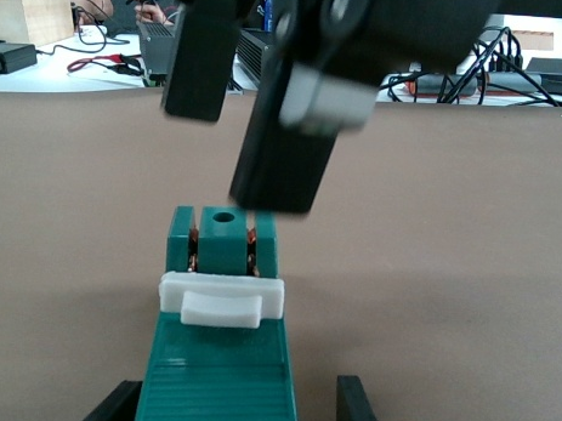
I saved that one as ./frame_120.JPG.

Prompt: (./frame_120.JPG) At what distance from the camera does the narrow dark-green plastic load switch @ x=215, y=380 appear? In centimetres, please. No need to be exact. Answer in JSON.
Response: {"result_cm": 13}

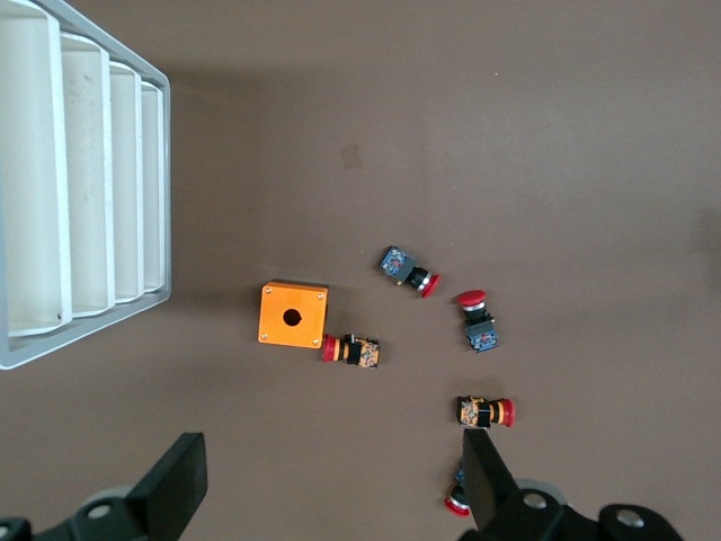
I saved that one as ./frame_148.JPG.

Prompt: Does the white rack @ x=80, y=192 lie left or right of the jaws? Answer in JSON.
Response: {"result": "left"}

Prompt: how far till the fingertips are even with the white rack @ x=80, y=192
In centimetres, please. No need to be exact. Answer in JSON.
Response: {"result_cm": 26}

